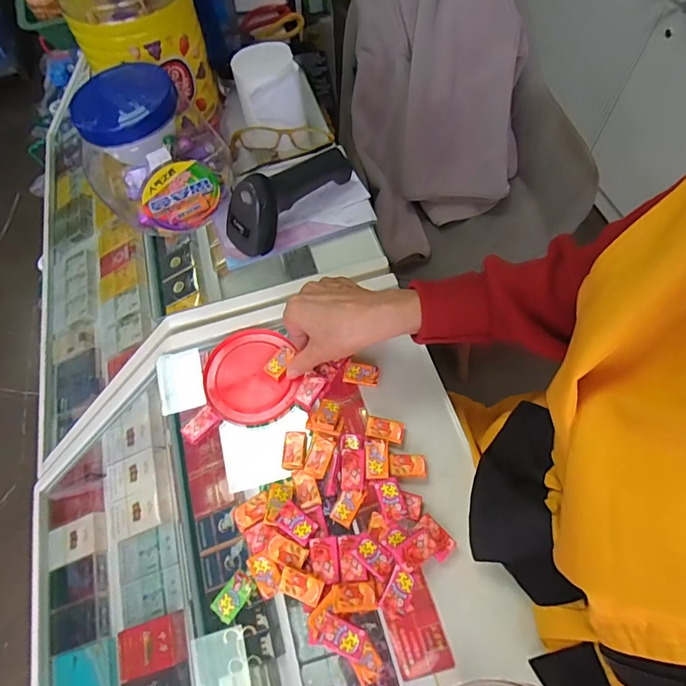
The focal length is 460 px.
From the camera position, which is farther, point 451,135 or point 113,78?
point 451,135

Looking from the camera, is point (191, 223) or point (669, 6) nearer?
point (191, 223)

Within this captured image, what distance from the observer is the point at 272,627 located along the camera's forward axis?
1.745 ft

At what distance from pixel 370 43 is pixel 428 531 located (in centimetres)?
96.4

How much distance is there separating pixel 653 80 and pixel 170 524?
149.4 cm

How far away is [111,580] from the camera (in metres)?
0.62

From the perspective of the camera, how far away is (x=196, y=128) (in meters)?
0.57

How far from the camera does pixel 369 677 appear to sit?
13.46 inches

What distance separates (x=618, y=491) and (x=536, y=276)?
21.5 cm

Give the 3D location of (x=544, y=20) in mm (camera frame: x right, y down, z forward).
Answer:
(562, -897, 1267)

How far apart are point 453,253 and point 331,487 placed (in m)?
0.82

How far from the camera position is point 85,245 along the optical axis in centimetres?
89.5

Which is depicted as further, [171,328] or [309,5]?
[309,5]

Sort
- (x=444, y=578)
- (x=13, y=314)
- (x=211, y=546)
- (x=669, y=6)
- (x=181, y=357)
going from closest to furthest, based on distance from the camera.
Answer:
(x=444, y=578), (x=181, y=357), (x=211, y=546), (x=669, y=6), (x=13, y=314)

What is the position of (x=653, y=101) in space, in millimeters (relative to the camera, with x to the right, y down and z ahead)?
(814, -632, 1193)

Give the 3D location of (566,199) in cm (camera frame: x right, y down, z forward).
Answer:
(50.8, -32.6, 103.4)

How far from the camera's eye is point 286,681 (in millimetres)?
511

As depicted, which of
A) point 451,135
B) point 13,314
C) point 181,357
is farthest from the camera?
point 13,314

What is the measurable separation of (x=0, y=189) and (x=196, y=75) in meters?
1.55

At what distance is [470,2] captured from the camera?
90.5 centimetres

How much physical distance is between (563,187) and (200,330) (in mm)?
910

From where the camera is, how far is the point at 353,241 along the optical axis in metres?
0.55

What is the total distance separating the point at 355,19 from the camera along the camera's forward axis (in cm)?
95.8
